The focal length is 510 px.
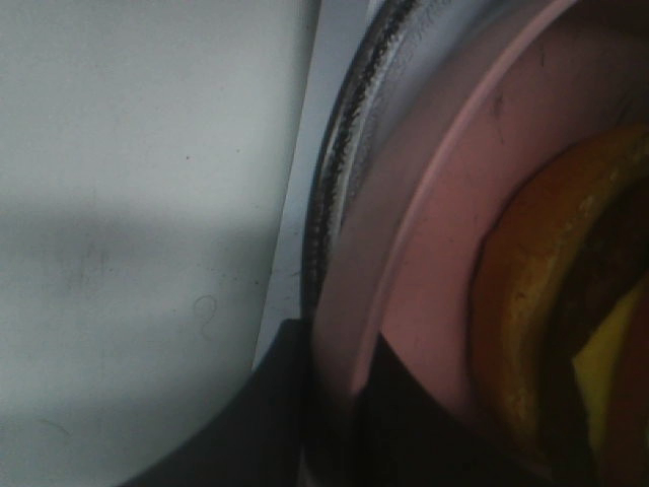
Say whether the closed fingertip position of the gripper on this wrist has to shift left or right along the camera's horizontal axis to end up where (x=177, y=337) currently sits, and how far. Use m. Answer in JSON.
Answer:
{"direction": "left", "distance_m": 0.051}

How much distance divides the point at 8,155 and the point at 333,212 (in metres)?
0.093

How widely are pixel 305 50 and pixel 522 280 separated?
0.360 feet

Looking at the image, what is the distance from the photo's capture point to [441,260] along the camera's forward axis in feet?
0.460

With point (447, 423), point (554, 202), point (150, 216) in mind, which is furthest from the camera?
point (150, 216)

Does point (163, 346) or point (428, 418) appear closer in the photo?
point (428, 418)

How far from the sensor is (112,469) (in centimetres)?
17.2

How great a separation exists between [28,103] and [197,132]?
4.8cm

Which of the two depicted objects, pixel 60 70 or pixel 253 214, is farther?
pixel 253 214

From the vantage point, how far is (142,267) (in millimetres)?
166

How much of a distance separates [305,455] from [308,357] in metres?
0.019

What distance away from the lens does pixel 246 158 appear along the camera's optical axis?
0.179 m

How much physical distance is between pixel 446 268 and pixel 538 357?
33mm

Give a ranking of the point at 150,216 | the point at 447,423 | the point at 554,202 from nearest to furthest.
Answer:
the point at 447,423 < the point at 554,202 < the point at 150,216

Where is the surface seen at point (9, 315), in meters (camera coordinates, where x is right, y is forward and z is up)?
(-0.091, 0.148, -0.026)

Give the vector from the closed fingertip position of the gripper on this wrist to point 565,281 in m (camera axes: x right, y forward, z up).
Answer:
(0.062, 0.011, 0.017)

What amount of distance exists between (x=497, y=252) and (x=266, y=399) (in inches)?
3.42

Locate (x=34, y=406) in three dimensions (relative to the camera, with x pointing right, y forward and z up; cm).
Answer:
(-8.8, 15.6, -5.5)

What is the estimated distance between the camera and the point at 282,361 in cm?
9.4

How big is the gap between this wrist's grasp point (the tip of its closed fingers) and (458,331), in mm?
46

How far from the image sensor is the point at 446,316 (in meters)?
0.144

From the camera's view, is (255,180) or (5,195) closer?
(5,195)

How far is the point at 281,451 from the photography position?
0.068 meters

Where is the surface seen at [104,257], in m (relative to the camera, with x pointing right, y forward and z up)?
(-0.069, 0.159, -0.010)

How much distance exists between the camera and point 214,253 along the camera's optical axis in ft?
0.588

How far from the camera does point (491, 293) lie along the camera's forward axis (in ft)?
0.465

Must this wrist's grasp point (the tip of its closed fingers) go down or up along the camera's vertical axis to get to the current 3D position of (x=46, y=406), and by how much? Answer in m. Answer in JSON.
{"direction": "down", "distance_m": 0.025}
